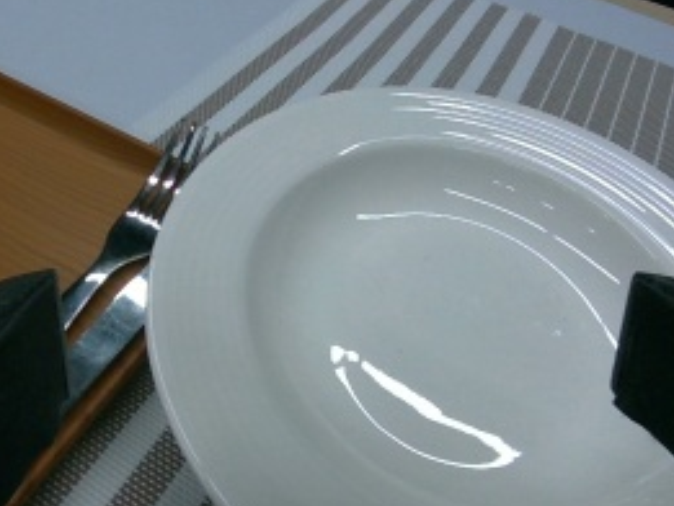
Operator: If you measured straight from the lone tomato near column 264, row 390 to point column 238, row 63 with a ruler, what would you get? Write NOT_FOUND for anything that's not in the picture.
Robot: NOT_FOUND
